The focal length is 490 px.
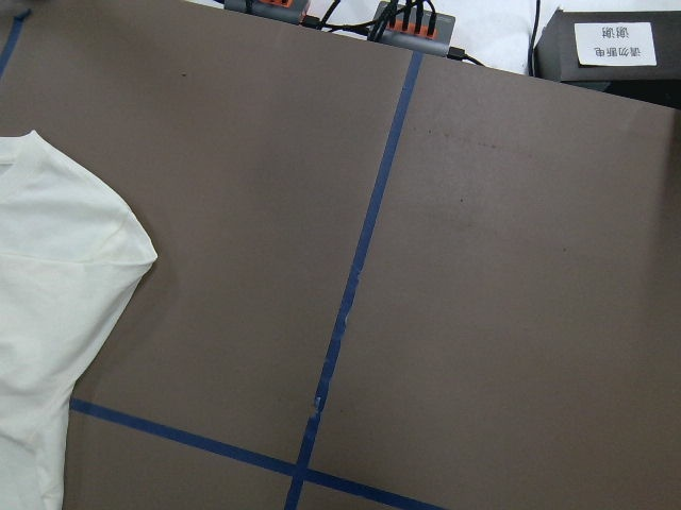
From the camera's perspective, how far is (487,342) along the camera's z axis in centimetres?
42.6

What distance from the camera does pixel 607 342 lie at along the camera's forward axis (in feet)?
1.39

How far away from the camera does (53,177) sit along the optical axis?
46.6 centimetres

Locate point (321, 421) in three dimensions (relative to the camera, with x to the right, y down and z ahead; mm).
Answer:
(-17, 143, 419)

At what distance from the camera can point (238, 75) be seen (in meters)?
0.48

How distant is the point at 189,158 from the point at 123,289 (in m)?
0.14

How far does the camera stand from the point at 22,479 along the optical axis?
0.42m

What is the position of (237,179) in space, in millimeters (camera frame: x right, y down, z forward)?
(-98, -70, 462)

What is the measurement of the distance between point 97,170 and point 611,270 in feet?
1.58

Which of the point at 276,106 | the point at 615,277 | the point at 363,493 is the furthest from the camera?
the point at 276,106

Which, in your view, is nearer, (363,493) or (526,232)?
(363,493)

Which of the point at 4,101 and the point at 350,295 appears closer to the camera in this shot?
the point at 350,295

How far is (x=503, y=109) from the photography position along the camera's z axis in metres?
0.47

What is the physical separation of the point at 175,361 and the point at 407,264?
8.77 inches

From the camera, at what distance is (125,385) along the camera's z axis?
431mm

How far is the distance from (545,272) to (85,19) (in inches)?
20.23

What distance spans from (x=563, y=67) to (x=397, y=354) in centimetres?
34.5

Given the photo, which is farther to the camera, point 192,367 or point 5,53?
point 5,53

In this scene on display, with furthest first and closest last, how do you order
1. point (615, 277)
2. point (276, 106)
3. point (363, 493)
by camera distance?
point (276, 106) → point (615, 277) → point (363, 493)

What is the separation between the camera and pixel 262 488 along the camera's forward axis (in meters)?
0.41

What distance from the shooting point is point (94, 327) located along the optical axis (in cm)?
42.4

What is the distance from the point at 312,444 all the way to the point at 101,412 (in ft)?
0.61

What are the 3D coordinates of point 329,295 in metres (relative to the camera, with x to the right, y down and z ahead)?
(-0.011, 0.038, 0.439)
